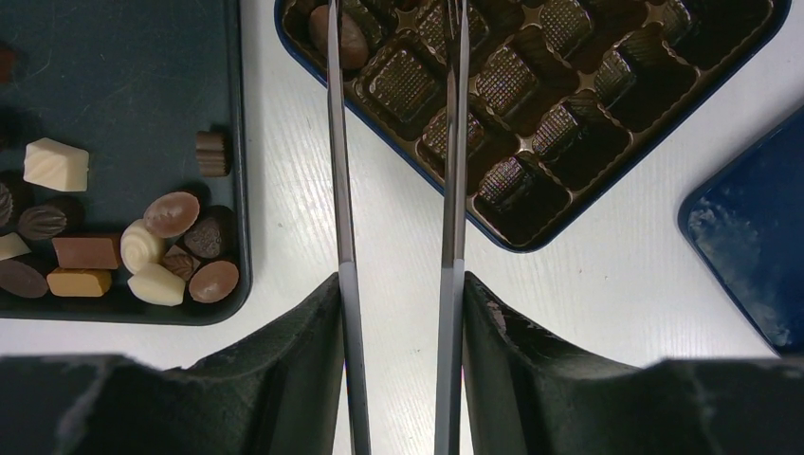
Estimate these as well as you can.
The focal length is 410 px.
### Between saying the chocolate at x=51, y=218 is on the photo's right and saying it is on the photo's left, which is the mistake, the second or the first? Format: JSON
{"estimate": "the first"}

### Sliding the chocolate at x=51, y=218 straight sideways out of the frame, which way is the longer trip, left or right? Format: JSON
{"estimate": "right"}

